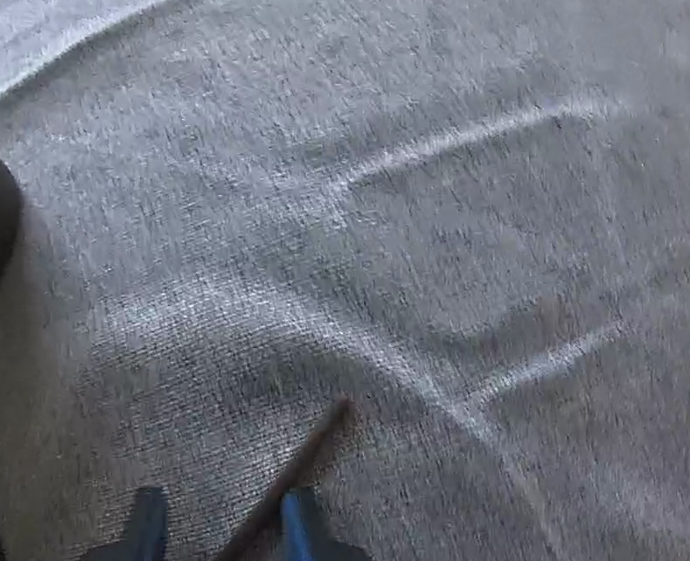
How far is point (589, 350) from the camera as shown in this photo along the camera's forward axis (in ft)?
0.407

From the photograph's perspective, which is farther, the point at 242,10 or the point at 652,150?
the point at 242,10

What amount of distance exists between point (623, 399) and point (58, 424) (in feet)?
0.488

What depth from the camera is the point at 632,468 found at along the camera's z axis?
0.114 meters

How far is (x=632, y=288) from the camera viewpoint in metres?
0.129

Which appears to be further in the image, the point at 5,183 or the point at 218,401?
the point at 5,183

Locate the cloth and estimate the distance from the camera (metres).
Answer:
[385,185], 0.142 metres

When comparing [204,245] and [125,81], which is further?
[125,81]

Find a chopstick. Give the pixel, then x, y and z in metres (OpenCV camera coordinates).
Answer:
(254, 524), at (-0.020, 0.057, 0.115)

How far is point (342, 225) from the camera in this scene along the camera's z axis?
139mm

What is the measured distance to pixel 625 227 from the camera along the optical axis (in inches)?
5.29

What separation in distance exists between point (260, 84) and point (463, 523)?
5.30 inches

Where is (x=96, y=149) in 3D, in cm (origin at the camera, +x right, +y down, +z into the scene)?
(-7.7, -4.5, 15.6)

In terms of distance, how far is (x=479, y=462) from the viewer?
0.384ft

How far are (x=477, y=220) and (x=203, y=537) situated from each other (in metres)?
0.105

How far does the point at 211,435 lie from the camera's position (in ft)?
0.403

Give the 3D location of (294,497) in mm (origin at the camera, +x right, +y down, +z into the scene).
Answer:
(-10, 47, 108)

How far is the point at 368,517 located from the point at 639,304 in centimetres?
8.9

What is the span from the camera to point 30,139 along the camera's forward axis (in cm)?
16.1
